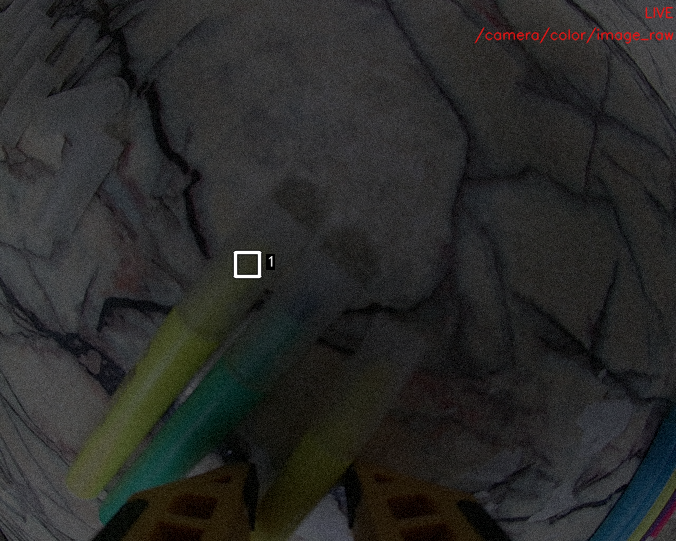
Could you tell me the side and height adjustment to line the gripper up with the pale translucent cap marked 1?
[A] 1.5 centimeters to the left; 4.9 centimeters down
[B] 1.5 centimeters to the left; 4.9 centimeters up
[B]

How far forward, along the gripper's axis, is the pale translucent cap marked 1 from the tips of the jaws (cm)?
1.6 centimeters

